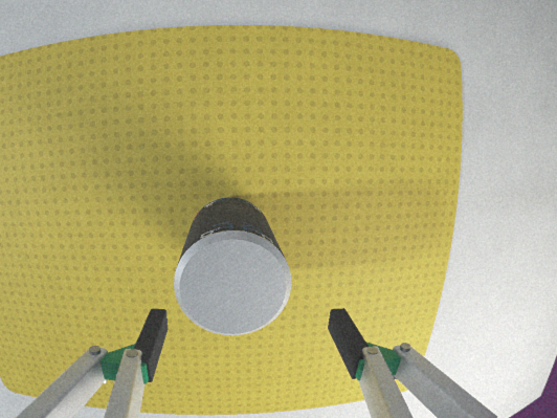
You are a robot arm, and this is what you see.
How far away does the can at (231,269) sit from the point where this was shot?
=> The range from the camera to the can at (231,269) is 7.6 inches.
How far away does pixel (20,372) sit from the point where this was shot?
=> The range from the camera to pixel (20,372) is 11.9 inches.
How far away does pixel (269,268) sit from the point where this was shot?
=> The range from the camera to pixel (269,268) is 7.8 inches.
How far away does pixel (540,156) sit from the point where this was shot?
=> The range from the camera to pixel (540,156) is 13.8 inches.
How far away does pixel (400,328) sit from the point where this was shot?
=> The range from the camera to pixel (400,328) is 14.3 inches.
